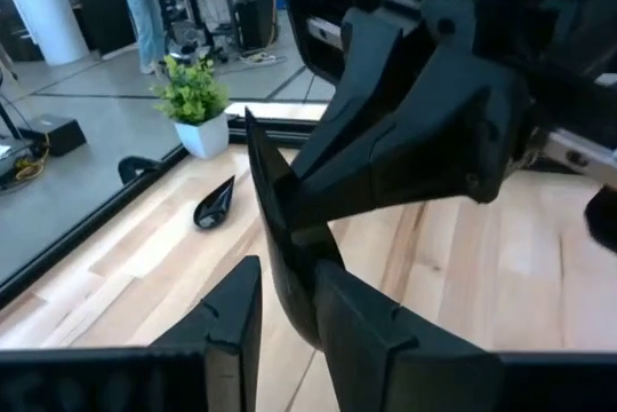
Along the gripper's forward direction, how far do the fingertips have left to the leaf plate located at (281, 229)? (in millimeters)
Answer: 18 millimeters
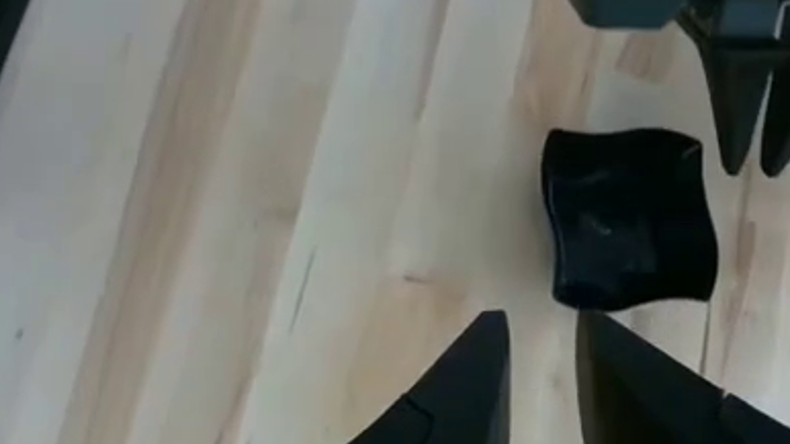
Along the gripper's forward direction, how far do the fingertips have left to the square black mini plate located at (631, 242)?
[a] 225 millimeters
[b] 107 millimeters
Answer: a
